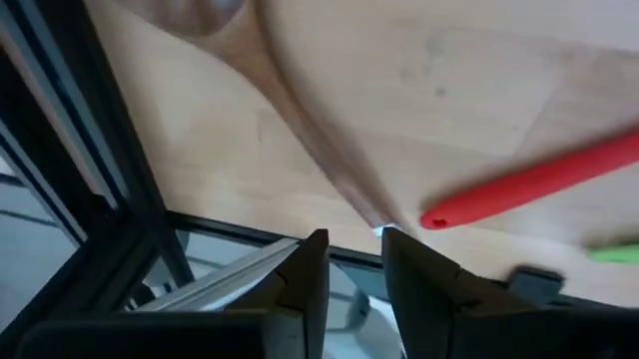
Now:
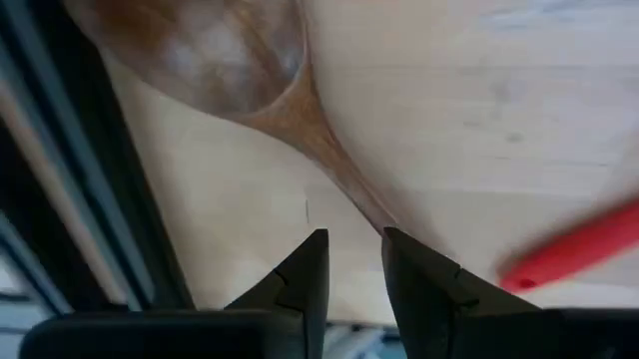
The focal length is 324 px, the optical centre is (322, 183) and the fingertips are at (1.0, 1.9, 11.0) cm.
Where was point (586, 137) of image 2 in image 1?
[505, 100]
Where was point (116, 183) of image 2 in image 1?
[85, 87]
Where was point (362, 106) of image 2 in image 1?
[306, 43]
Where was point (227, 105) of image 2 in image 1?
[179, 25]
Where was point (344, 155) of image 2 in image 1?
[289, 87]
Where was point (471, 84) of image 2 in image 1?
[406, 36]
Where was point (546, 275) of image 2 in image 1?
[461, 217]
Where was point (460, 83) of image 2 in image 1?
[396, 34]
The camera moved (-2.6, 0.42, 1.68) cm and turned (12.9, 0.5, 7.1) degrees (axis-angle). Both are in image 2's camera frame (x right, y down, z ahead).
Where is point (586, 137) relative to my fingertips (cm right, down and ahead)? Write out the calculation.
Same point in image 1: (505, 100)
Lens distortion: small
With the camera's turn undone = (505, 100) rotated by (-12.9, -0.5, -7.1) degrees = (488, 154)
Shift in x = 488 - 586 = -98 px
Pixels from centre = 488 - 322 = 166 px
Depth = (focal length × move right - pixels from centre × move ahead) / shift = (324 × (-2.6) - 166 × 1.68) / (-98) = (-842.4 - 278.88) / (-98) = -1121.28 / (-98) = 11.4 cm
Right of the camera = (x - centre x) × depth / focal length = (586 - 322) × 11.4 / 324 = 9.3 cm
Down from the camera = (y - centre y) × depth / focal length = (137 - 183) × 11.4 / 324 = -1.6 cm
Offset = (right, down, depth) - fingertips = (9.3, -1.6, 11.4) - (1.0, 1.9, 11.0) = (8.3, -3.5, 0.4) cm
Would closing now pinch that exact spot? no
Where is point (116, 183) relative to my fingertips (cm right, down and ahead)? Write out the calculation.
Same point in image 1: (85, 87)
Lens distortion: small
With the camera's turn undone = (85, 87) rotated by (-12.9, -0.5, -7.1) degrees = (82, 191)
Shift in x = 82 - 116 = -34 px
Pixels from centre = 82 - 322 = -240 px
Depth = (focal length × move right - pixels from centre × move ahead) / shift = (324 × (-2.6) - (-240) × 1.68) / (-34) = (-842.4 - (-403.2)) / (-34) = -439.2 / (-34) = 12.9 cm
Right of the camera = (x - centre x) × depth / focal length = (116 - 322) × 12.9 / 324 = -8.2 cm
Down from the camera = (y - centre y) × depth / focal length = (183 - 183) × 12.9 / 324 = 0.0 cm
Offset = (right, down, depth) - fingertips = (-8.2, 0.0, 12.9) - (1.0, 1.9, 11.0) = (-9.2, -1.9, 1.9) cm
Would closing now pinch that exact spot? no
